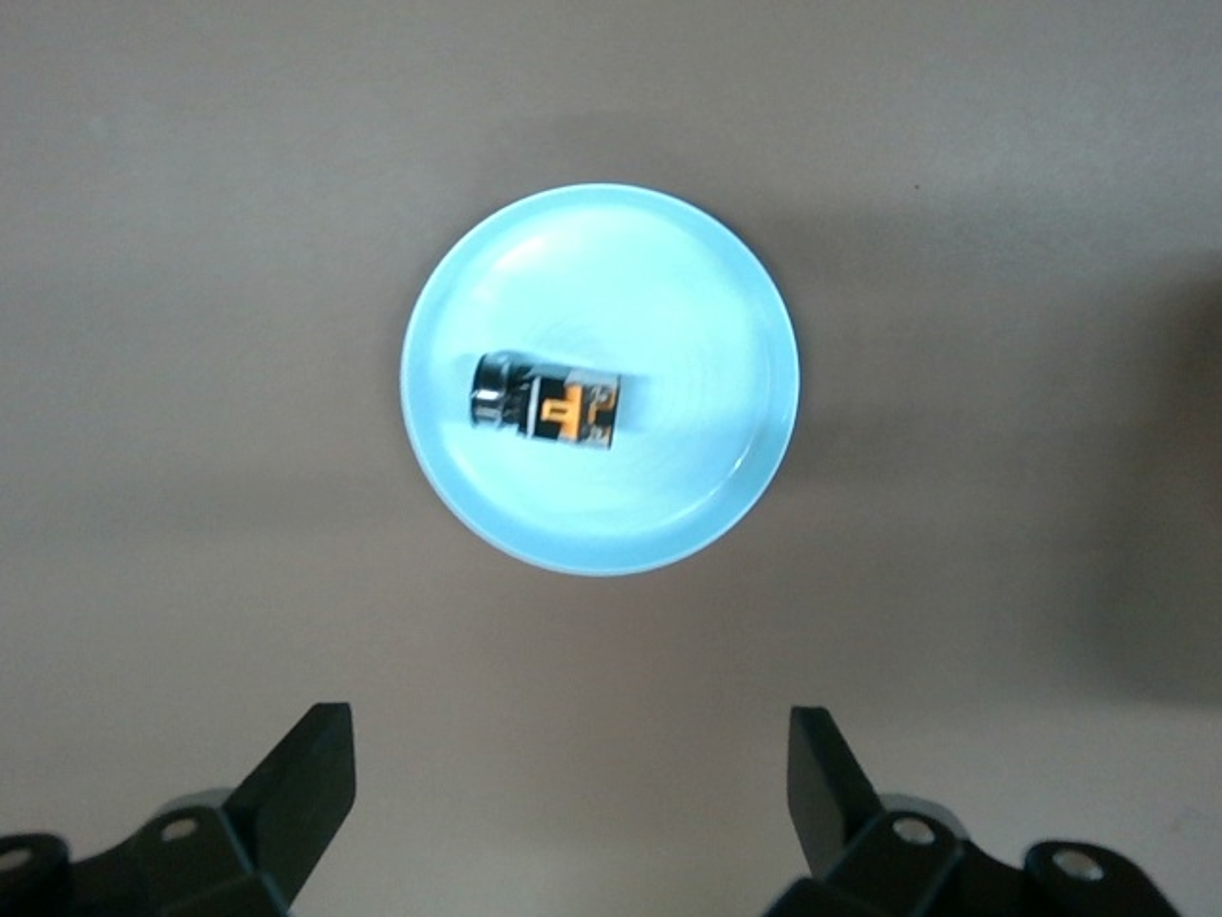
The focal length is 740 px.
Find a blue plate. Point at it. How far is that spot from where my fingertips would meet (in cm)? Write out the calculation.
Where the fingertips would meet: pixel (570, 746), depth ≈ 16.4 cm
Blue plate: pixel (613, 277), depth ≈ 34.2 cm
Forward = object depth − fingertip depth = 34.2 − 16.4 = 17.8 cm
Right of the fingertips ≈ 0.9 cm
Down from the fingertips ≈ -14.9 cm
Straight-line distance = √(forward² + right² + down²) = √(17.8² + 0.9² + (-14.9)²) = 23.2 cm
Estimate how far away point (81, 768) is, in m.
0.438
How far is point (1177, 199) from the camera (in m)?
0.339
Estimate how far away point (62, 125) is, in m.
0.327
